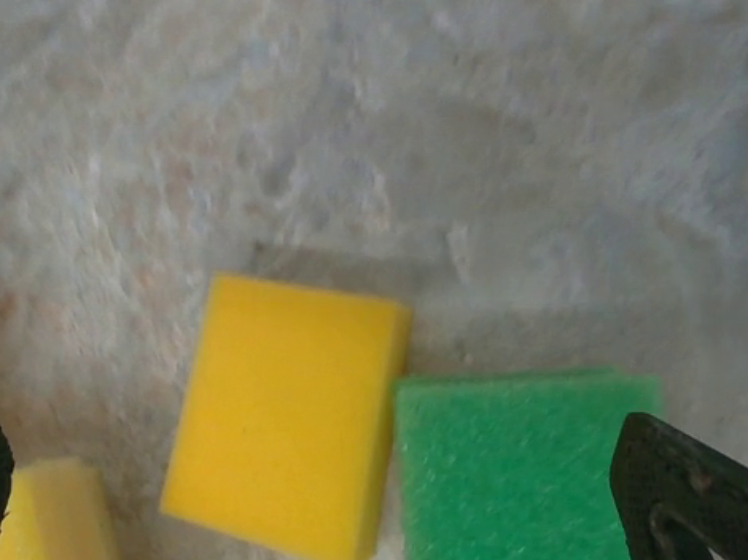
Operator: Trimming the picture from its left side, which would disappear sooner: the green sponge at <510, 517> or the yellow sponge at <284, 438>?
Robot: The yellow sponge.
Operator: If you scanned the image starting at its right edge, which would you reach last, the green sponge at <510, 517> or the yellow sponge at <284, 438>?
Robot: The yellow sponge.
